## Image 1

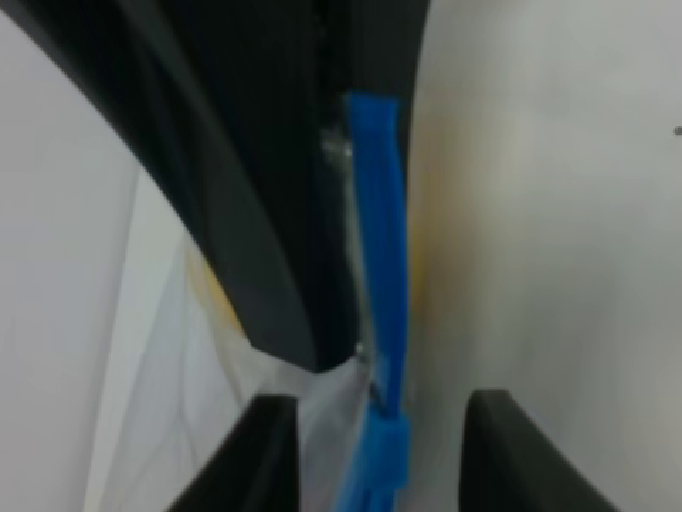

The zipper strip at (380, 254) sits 12.1cm from the camera.
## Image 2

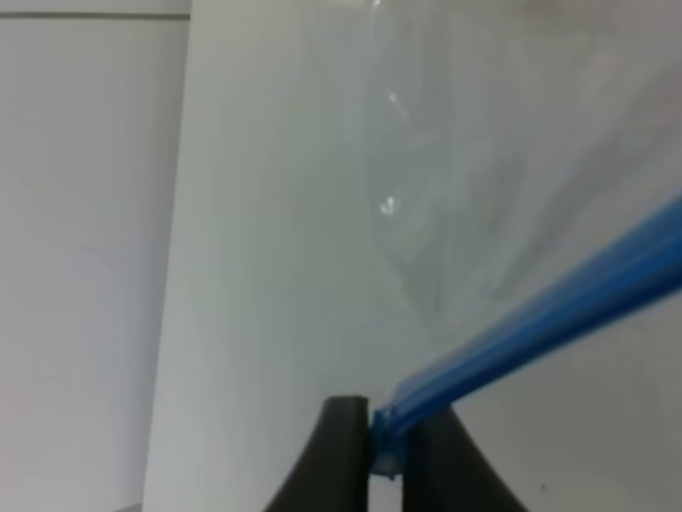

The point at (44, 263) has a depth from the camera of 42.3cm.
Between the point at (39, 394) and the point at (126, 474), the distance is 9.3cm.
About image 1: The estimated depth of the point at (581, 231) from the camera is 23.4cm.
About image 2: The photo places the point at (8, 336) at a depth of 43.8cm.
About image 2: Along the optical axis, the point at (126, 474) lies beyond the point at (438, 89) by 30.0cm.
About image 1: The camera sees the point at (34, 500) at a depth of 46.9cm.
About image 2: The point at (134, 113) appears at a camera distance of 39.9cm.
